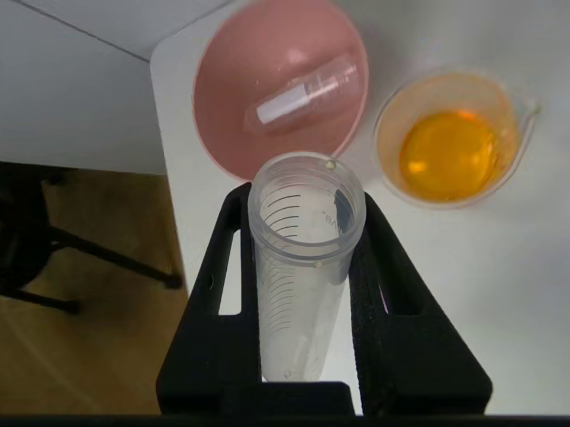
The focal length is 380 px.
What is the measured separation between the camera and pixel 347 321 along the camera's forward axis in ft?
1.164

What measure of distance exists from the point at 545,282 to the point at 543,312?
0.023 m

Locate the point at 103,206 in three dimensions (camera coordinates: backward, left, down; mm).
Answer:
(-1557, 759, -31)

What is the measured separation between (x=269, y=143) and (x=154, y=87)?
0.599 ft

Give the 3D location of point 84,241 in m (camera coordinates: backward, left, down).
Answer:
(-1.058, 0.573, 0.078)

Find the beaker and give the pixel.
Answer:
(449,139)

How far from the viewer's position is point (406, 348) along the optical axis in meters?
0.073

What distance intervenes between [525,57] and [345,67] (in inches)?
5.30

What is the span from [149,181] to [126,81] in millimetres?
996

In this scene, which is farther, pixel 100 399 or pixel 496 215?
pixel 100 399

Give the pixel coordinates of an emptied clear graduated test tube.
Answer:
(304, 261)

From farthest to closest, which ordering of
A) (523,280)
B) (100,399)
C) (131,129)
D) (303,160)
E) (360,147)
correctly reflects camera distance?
(100,399) → (131,129) → (360,147) → (523,280) → (303,160)

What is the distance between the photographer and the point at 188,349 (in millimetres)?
73

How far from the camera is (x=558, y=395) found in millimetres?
290

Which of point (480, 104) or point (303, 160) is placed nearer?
point (303, 160)

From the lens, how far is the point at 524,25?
293 millimetres

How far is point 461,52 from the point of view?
31.0 cm

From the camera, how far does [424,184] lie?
324 mm

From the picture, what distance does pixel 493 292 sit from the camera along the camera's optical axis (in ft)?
1.004
